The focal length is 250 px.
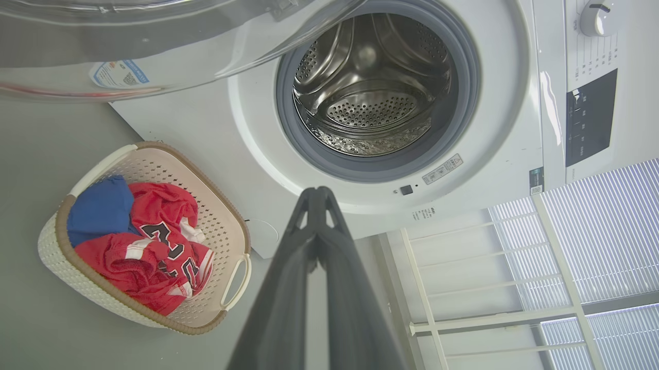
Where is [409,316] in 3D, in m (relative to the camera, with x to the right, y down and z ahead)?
(0.645, 1.085, 1.960)

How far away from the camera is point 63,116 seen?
17.08 inches

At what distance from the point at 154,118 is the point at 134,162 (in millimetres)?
104

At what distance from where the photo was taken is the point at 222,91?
436 mm

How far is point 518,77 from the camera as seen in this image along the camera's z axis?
0.379 metres

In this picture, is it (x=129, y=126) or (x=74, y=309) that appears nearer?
(x=74, y=309)

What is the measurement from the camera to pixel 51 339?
33.7cm

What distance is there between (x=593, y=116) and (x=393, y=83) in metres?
0.494

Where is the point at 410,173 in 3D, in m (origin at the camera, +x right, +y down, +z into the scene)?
(0.171, -0.008, 0.519)

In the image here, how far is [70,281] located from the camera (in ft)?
1.082

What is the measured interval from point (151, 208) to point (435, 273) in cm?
204.5

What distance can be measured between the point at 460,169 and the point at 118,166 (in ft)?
2.016

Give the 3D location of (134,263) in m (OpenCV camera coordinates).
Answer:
(-0.294, 0.132, 0.381)

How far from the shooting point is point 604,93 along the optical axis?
1.257ft

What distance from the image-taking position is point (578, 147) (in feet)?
1.425

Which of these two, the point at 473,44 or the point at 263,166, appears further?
the point at 263,166

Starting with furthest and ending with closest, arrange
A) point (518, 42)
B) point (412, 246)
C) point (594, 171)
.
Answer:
1. point (412, 246)
2. point (594, 171)
3. point (518, 42)

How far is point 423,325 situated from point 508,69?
204.5cm

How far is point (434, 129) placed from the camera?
1.567 feet

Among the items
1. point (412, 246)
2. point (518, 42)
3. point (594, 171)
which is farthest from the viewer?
point (412, 246)

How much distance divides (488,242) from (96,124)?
2.231 meters

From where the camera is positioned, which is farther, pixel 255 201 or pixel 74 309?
pixel 255 201

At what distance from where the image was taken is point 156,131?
50.7 centimetres
